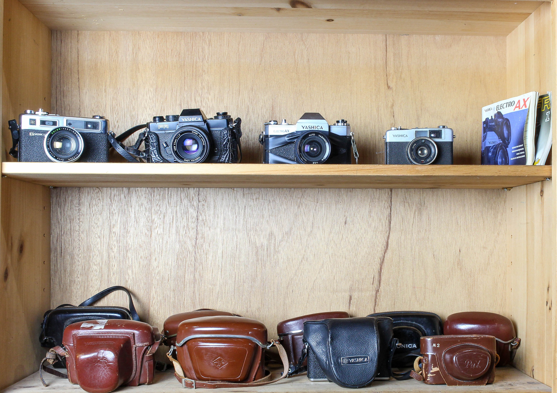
Checking: how far is the brown leather camera case located at (457, 360) from my camera right now? -> 91.7 cm
What is the distance between the camera and the leather camera case located at (349, 349)? -> 90.2 cm
Which of these is closer to the viewer: the dark brown leather case located at (222, 349) or the spot at pixel (283, 265)? -> The dark brown leather case located at (222, 349)
Between the magazine with red lettering located at (509, 131) and the leather camera case located at (349, 349), how far is it? -> 44.7 cm
How far is the magazine with red lettering located at (509, 131) from where the picture was taken? -> 98.1 cm
Does the camera lens located at (63, 144) appear deeper in the image than the spot at pixel (440, 37)? (Y/N) -> N
